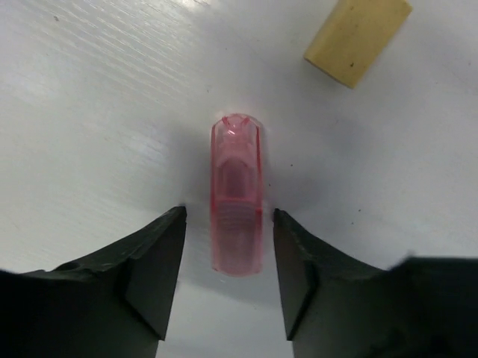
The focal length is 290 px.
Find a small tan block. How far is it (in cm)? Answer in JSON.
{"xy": [359, 27], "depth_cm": 10.3}
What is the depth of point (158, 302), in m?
0.102
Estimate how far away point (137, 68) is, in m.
0.118
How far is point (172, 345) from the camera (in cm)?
20.0
